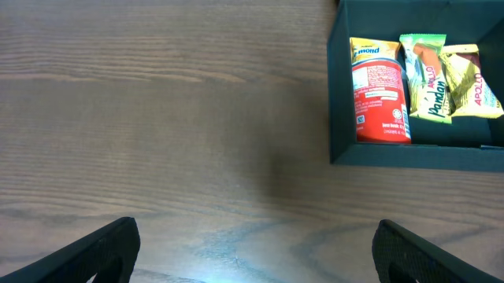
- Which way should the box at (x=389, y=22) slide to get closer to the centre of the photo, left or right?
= left
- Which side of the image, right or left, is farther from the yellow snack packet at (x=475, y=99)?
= left
